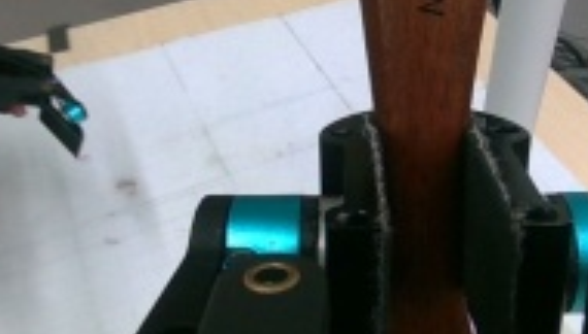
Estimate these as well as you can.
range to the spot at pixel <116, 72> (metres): 0.652
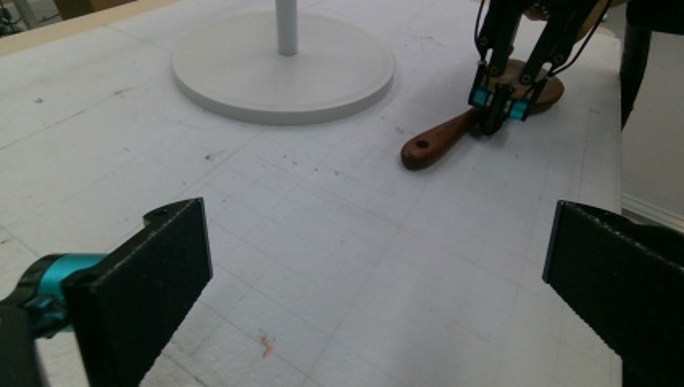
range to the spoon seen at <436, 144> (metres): 0.254
